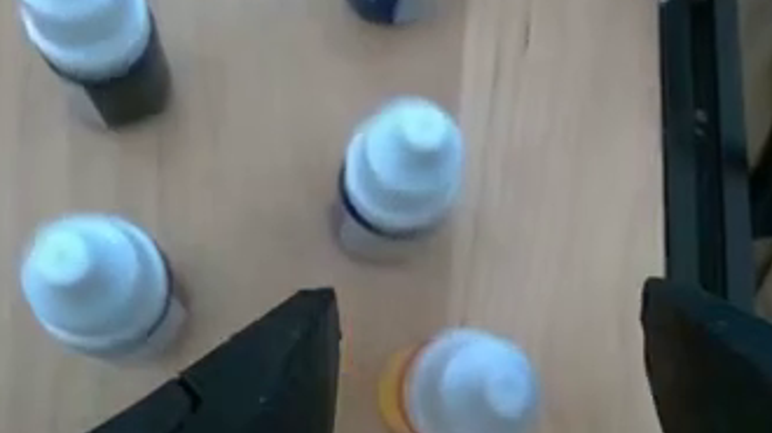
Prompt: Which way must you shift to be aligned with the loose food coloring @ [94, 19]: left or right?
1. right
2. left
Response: 2.

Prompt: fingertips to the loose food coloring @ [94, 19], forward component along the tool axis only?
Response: 0.9 centimeters

